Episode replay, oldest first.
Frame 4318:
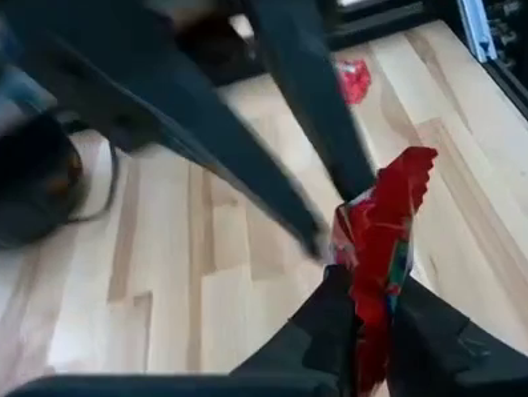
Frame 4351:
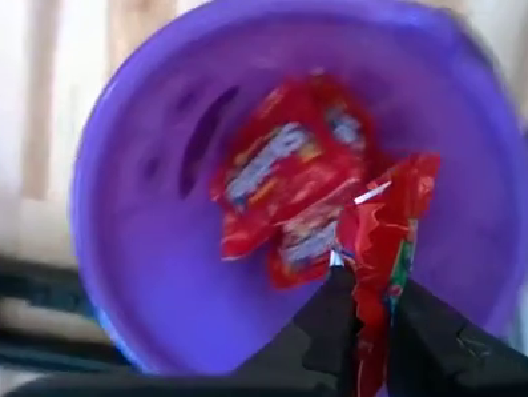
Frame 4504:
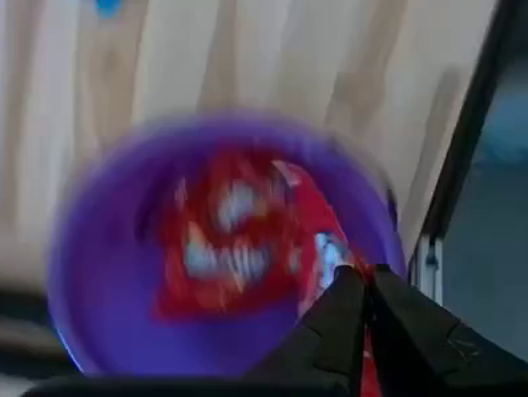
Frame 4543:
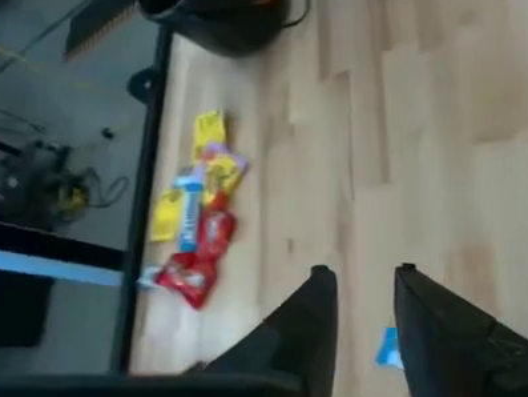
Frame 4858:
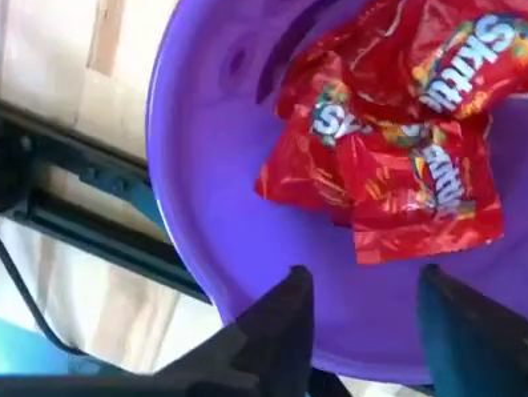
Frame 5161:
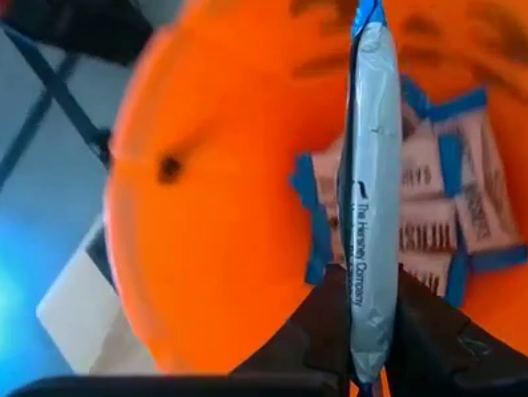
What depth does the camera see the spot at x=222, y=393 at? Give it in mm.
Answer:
Approximately 35 mm
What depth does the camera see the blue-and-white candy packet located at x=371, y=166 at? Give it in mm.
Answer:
Approximately 74 mm
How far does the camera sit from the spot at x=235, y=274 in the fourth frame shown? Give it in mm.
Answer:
Approximately 527 mm
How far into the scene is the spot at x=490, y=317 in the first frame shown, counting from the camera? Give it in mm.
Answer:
Approximately 267 mm
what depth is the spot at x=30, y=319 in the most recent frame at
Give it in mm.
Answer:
Approximately 1814 mm
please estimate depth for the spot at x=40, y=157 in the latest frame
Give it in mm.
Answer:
Approximately 1730 mm
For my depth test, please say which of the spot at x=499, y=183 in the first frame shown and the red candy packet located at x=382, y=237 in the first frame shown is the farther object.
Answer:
The spot at x=499, y=183 in the first frame shown
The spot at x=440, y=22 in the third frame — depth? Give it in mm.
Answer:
Approximately 293 mm
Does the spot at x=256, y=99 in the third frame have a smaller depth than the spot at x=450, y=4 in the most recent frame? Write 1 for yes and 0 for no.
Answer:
0
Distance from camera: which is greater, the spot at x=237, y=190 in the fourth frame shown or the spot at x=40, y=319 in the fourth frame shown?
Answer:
The spot at x=40, y=319 in the fourth frame shown
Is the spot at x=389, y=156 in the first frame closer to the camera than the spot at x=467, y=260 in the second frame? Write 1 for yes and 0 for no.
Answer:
0
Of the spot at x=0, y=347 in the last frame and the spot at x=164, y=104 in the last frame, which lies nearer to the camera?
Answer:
The spot at x=164, y=104 in the last frame
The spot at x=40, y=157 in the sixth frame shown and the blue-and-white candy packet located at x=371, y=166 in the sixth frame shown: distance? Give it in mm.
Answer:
Approximately 1860 mm
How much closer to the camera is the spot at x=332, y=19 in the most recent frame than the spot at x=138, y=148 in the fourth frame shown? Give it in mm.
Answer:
2358 mm
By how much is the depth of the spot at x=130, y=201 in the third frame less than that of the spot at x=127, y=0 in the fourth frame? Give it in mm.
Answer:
2991 mm
